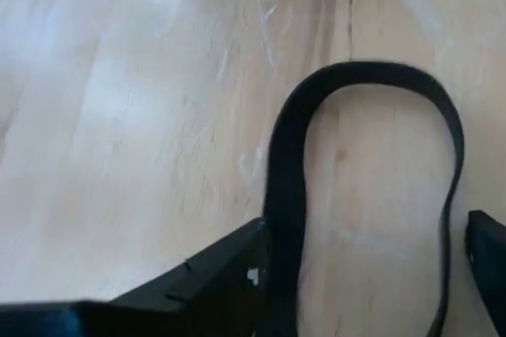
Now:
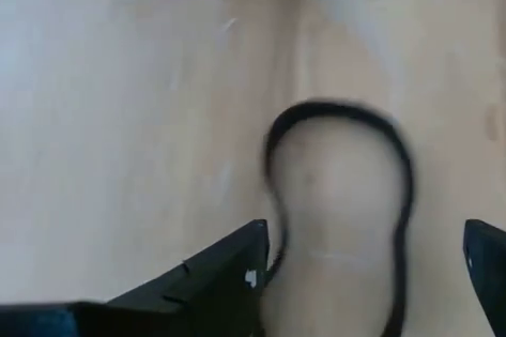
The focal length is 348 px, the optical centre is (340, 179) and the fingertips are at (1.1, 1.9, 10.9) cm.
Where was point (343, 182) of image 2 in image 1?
[379, 156]
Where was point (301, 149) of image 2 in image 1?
[334, 123]
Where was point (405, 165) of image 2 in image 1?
[456, 132]
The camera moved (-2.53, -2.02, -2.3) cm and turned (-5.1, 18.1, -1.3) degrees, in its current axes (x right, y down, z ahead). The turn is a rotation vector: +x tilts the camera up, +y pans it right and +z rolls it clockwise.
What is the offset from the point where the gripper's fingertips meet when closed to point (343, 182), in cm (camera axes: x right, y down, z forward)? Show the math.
Same point in image 1: (379, 156)
Lens distortion: small
Without the rotation = (379, 156) rotated by (5.1, -18.1, 1.3) degrees = (269, 123)
Disparity in x = 269 − 343 = -74 px
Pixels from centre = 269 − 340 = -71 px
Depth = (focal length × move right − pixels from centre × move ahead) / disparity = (348 × (-2.53) − (-71) × (-2.3)) / (-74) = (-880.44 − 163.3) / (-74) = -1043.74 / (-74) = 14.1 cm
Right of the camera = (x − centre x) × depth / focal length = (343 − 340) × 14.1 / 348 = 0.1 cm
Down from the camera = (y − centre y) × depth / focal length = (182 − 179) × 14.1 / 348 = 0.1 cm
Offset = (right, down, depth) − fingertips = (0.1, 0.1, 14.1) − (1.1, 1.9, 10.9) = (-1.0, -1.8, 3.2) cm
If I closed now, would that point be between the fingertips? no
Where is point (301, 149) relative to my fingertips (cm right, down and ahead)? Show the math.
Same point in image 1: (334, 123)
Lens distortion: small
Without the rotation = (334, 123) rotated by (5.1, -18.1, 1.3) degrees = (220, 85)
Disparity in x = 220 − 301 = -81 px
Pixels from centre = 220 − 340 = -120 px
Depth = (focal length × move right − pixels from centre × move ahead) / disparity = (348 × (-2.53) − (-120) × (-2.3)) / (-81) = (-880.44 − 276) / (-81) = -1156.44 / (-81) = 14.3 cm
Right of the camera = (x − centre x) × depth / focal length = (301 − 340) × 14.3 / 348 = -1.6 cm
Down from the camera = (y − centre y) × depth / focal length = (149 − 179) × 14.3 / 348 = -1.2 cm
Offset = (right, down, depth) − fingertips = (-1.6, -1.2, 14.3) − (1.1, 1.9, 10.9) = (-2.7, -3.1, 3.4) cm
If I closed now, would that point be between the fingertips? no
